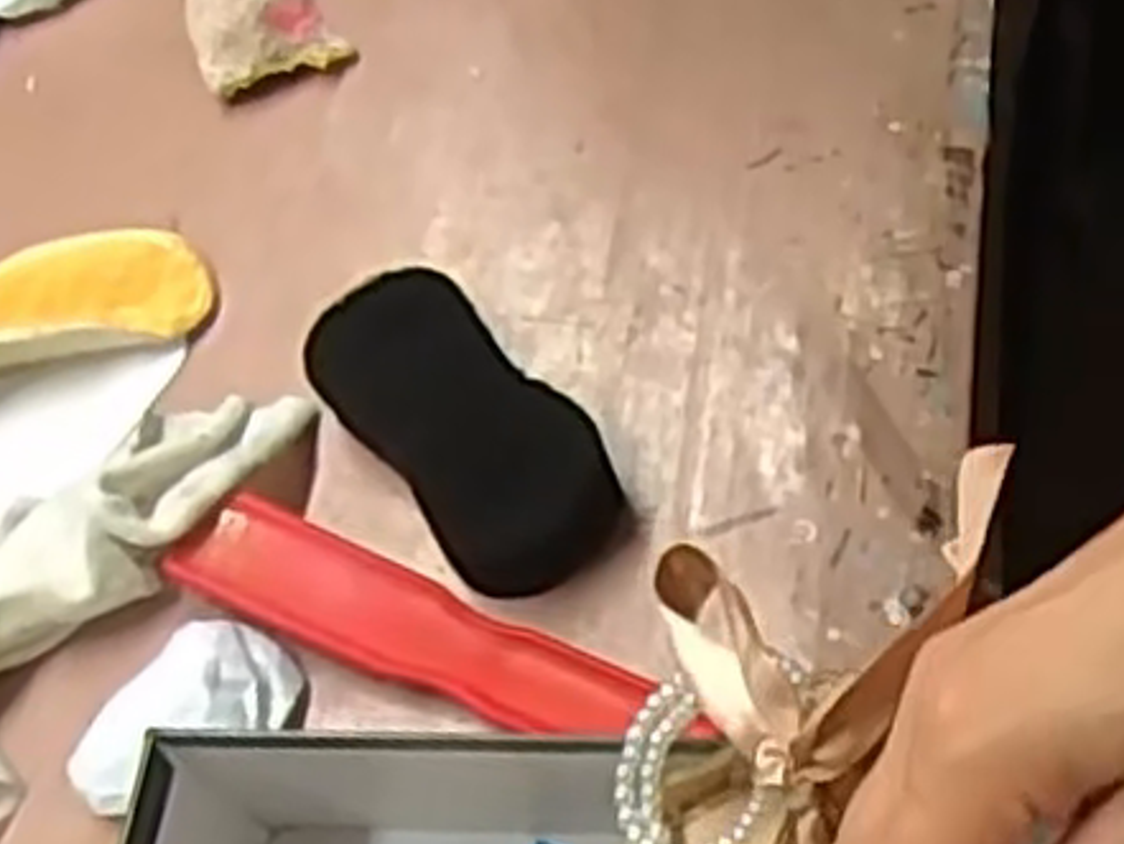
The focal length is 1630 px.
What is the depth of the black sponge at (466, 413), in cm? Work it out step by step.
Opposite edges: (359, 285), (583, 573)
True span ≈ 12.8 cm
Span in the image = √((583 - 359)² + (573 - 285)²) = 365 px
Depth = focal length · true span / span in the image = 1630 · 12.8 / 365 = 57.2 cm
